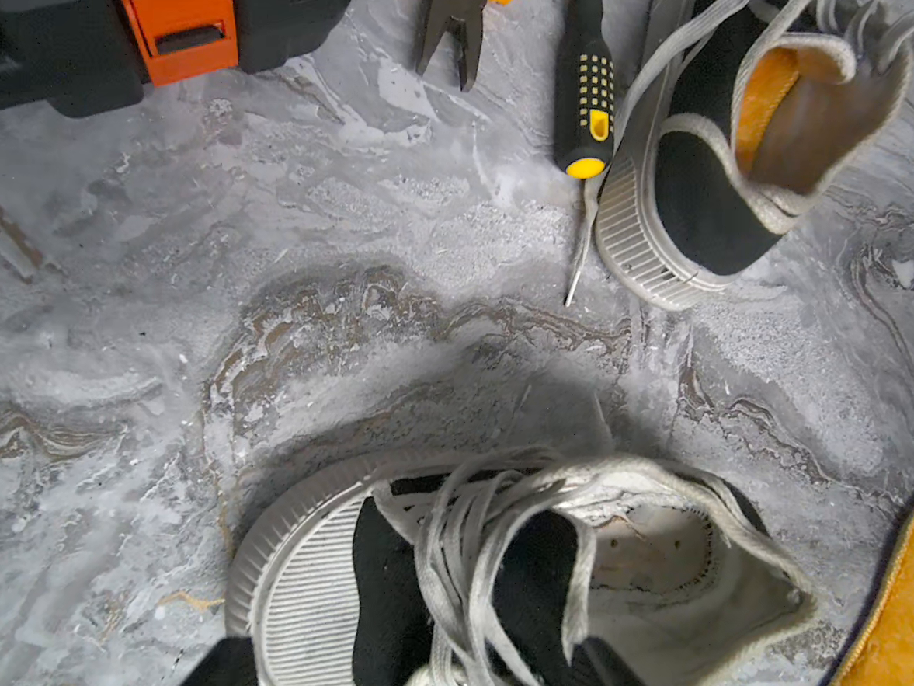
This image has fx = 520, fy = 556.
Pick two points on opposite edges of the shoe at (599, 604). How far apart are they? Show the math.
True span ~ 22.9 cm
Opposite edges: (230, 574), (805, 622)
Apparent span = sqrt((805 - 230)**2 + (622 - 574)**2) = 577 px
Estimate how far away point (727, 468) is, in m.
0.299
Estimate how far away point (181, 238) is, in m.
0.226
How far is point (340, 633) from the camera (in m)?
0.197
